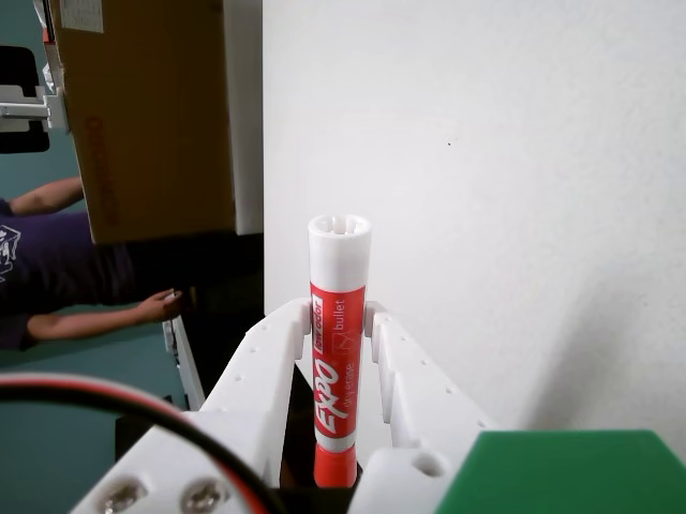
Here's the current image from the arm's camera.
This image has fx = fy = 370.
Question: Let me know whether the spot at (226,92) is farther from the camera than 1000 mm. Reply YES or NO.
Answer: NO

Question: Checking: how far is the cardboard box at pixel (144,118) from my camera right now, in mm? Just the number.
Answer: 606

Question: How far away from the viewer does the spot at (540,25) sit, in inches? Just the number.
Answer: 5.8

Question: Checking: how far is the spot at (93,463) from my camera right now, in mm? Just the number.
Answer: 2128

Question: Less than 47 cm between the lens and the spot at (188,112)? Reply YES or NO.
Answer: NO

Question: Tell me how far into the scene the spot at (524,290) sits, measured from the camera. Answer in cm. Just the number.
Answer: 17.6

